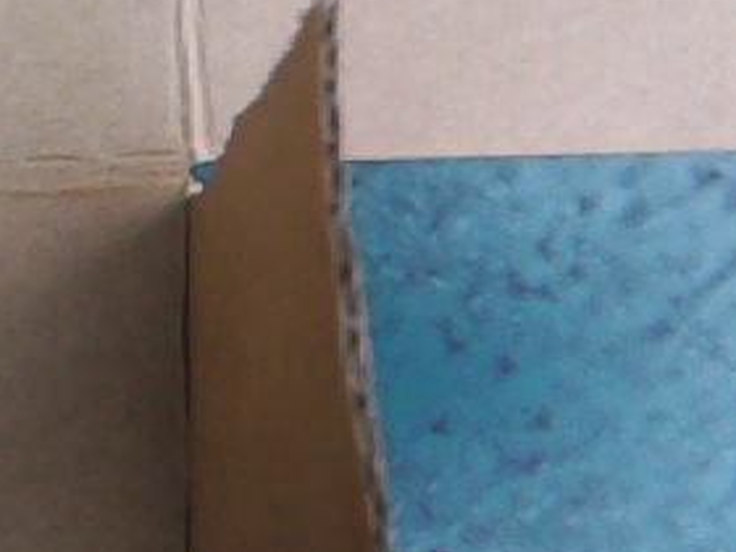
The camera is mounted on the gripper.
depth at the point at (98, 521):
17.5 centimeters.
the point at (6, 235) observed depth:
16.9 centimeters.
camera-to-point at (453, 156) distance:
17.6 centimeters.
the point at (453, 156) to the point at (53, 550) straight line:
7.6 centimeters.
the point at (53, 550) camera distance:
17.4 centimeters.
